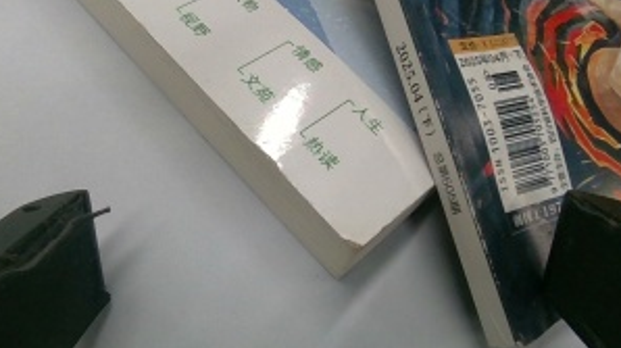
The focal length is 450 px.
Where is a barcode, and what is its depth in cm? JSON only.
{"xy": [528, 157], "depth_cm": 9.9}
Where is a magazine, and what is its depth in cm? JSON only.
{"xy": [567, 61], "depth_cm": 10.8}
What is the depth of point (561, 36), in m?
0.109
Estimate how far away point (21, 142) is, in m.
0.106
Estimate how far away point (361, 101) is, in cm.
10.2
